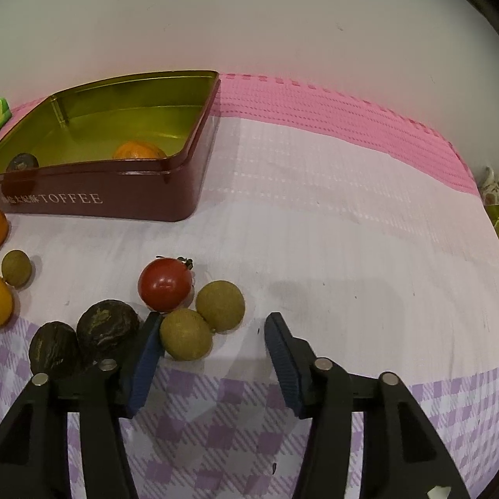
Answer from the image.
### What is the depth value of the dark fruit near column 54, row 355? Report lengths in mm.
87 millimeters.

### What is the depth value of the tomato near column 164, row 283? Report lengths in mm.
109 millimeters.

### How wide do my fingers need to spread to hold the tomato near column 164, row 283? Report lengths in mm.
Something like 27 millimeters.

